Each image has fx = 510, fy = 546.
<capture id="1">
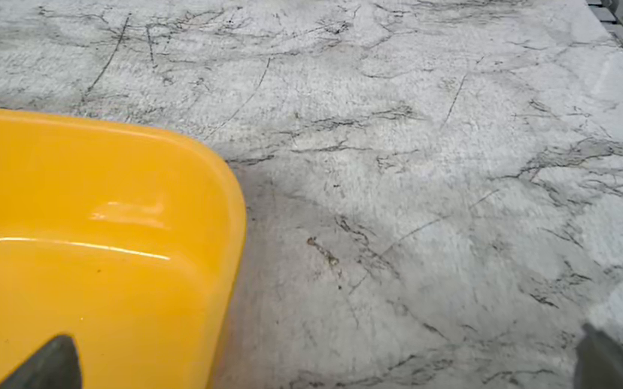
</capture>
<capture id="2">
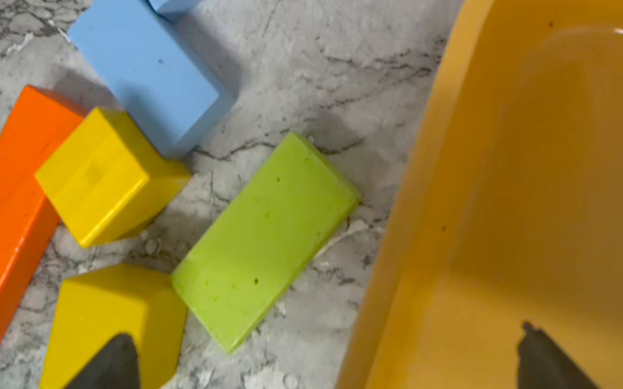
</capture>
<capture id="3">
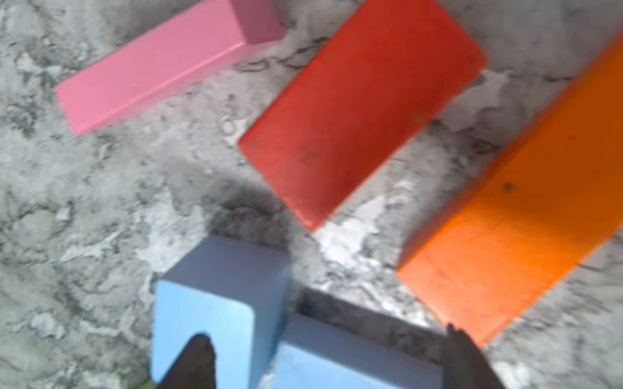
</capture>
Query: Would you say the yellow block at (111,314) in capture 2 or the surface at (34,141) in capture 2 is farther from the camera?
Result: the surface at (34,141) in capture 2
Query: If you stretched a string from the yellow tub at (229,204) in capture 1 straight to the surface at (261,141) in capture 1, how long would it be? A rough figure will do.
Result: 12 centimetres
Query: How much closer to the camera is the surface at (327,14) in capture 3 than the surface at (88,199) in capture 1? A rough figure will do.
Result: 9 centimetres
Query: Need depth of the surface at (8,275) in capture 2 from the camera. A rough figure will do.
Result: 19 centimetres
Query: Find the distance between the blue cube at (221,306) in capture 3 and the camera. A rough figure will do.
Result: 15 centimetres
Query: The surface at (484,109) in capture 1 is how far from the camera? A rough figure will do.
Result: 32 centimetres
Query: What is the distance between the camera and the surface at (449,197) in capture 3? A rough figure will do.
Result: 15 centimetres
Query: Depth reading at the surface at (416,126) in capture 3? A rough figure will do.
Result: 12 centimetres
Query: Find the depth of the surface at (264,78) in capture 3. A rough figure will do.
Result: 16 centimetres
